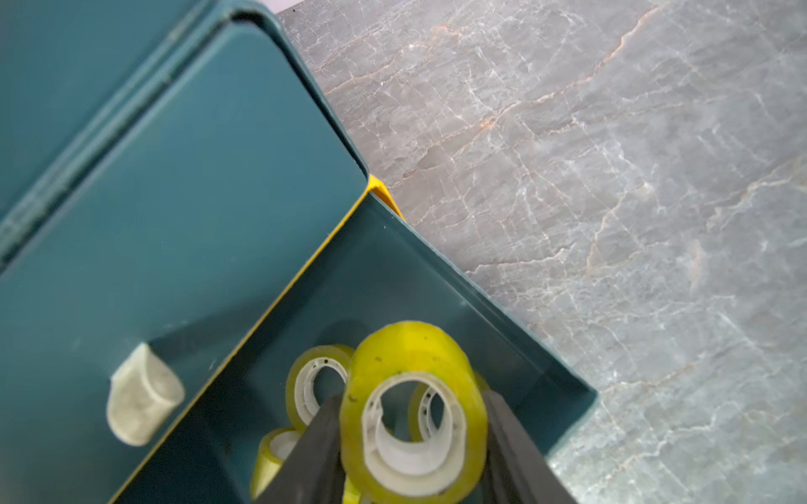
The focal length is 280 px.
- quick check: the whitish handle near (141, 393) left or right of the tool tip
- Left
